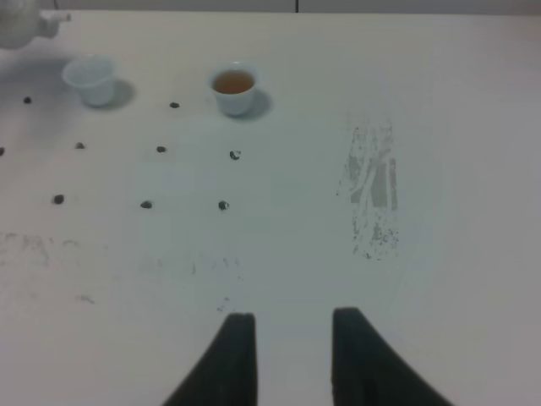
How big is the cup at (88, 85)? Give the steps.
Physical span ~ 5.4 cm
Edge pixels: (88, 55), (88, 104)
Span in the image = 104 - 55 = 49 px
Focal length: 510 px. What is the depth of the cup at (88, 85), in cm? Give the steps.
Depth = focal length * physical span / span in the image = 510 * 5.4 / 49 = 56.2 cm
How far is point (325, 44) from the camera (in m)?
0.65
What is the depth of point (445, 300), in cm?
40.4
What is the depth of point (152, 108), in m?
0.58
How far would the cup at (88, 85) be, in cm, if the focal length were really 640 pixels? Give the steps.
Depth = focal length * physical span / span in the image = 640 * 5.4 / 49 = 70.5 cm
